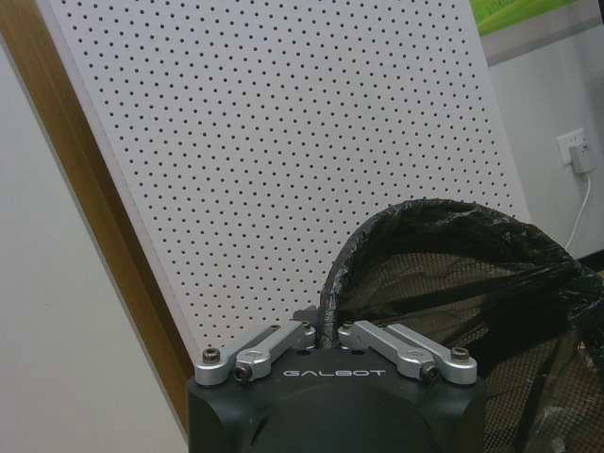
[request] Estimate the camera's range to the spot at 225,157. Roughly is fine. Use a full sentence.
[reply] The depth at the spot at 225,157 is 43 centimetres.
[request] how far past the spot at 236,98 is the spot at 109,326, depth-wise
Roughly is fine. Use a full sentence.
[reply] The difference in camera distance, the spot at 109,326 minus the spot at 236,98, is 7 centimetres.
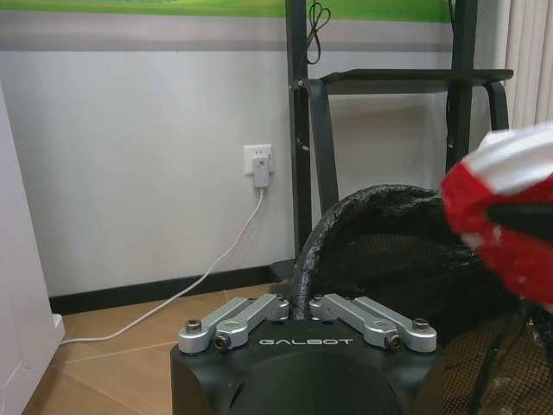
[request] Estimate the camera's range to the spot at 301,124. Roughly is fine. Use a full sentence.
[reply] The depth at the spot at 301,124 is 70 centimetres.
[request] how far past the spot at 336,258 is the spot at 534,18, depth-wise
Roughly is fine. Use a full sentence.
[reply] The difference in camera distance, the spot at 534,18 minus the spot at 336,258, is 60 centimetres.
